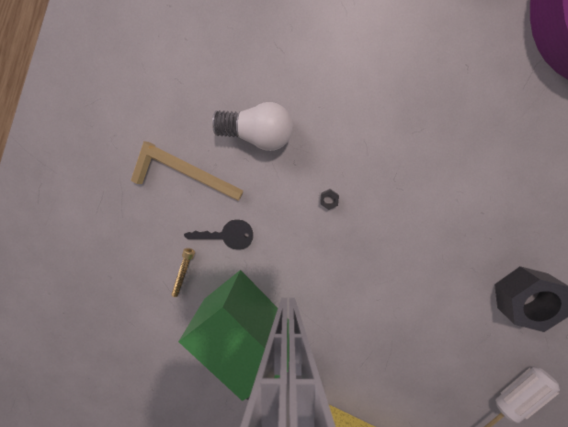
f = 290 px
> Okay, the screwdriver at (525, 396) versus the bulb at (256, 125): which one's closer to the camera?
bulb
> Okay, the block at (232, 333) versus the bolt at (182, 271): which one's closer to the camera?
block
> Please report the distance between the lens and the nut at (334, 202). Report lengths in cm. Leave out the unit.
21.3
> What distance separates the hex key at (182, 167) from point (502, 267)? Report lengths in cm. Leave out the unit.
25.3
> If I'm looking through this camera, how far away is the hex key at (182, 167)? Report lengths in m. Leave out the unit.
0.212
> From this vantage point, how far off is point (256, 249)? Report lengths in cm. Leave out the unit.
23.4
